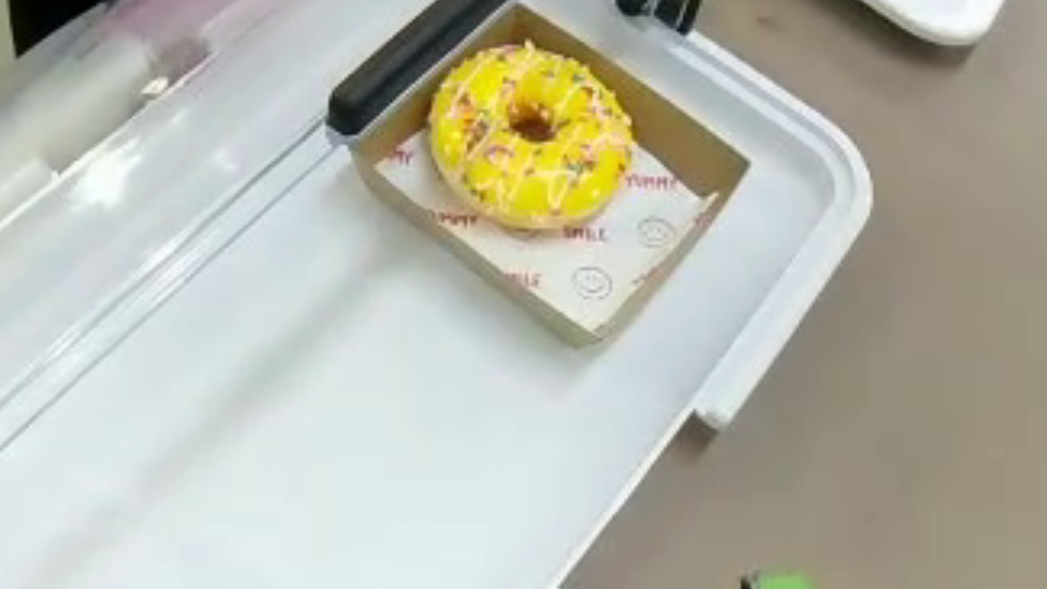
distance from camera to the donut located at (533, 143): 52cm
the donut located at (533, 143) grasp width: 9cm
